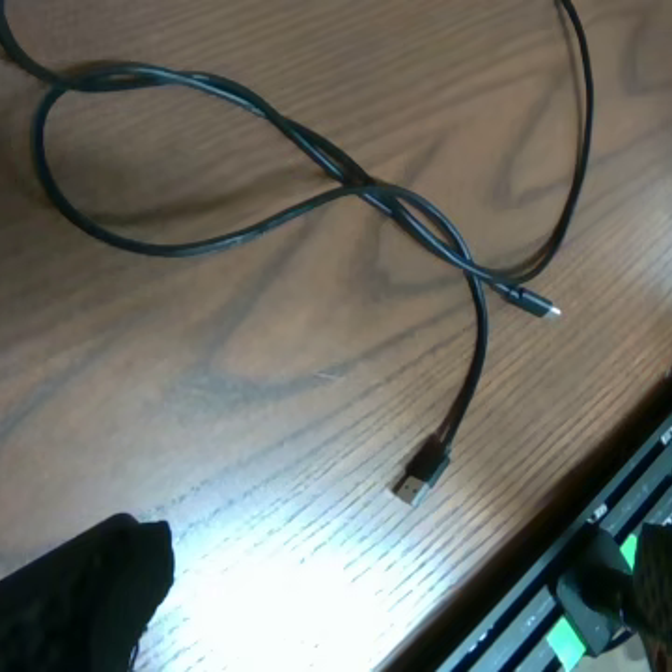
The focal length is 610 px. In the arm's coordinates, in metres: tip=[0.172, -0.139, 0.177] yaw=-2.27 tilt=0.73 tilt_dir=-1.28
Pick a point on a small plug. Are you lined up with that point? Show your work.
Small plug: at (426, 467)
Spot straight below the gripper: (212, 464)
Gap right in the picture ≈ 0.106 m
Gap up in the picture ≈ -0.003 m
Picture right, in the arm's axes = (cos(yaw), sin(yaw)) = (cos(-2.27), sin(-2.27)) = (-0.644, -0.765)
Picture up, in the arm's axes = (-sin(yaw), cos(yaw)) = (0.765, -0.644)
Move = gap right * picture right + gap up * picture up = 0.106 * (-0.644, -0.765) + (-0.003) * (0.765, -0.644) = (-0.071, -0.079) m
Target = tip + move = (0.172, -0.139) + (-0.071, -0.079) = (0.101, -0.218) m
Length of the move = sqrt((-0.071)^2 + (-0.079)^2) = 0.106 m
Lined up (within 0.02 m)? 0.106 >= 0.02, so no
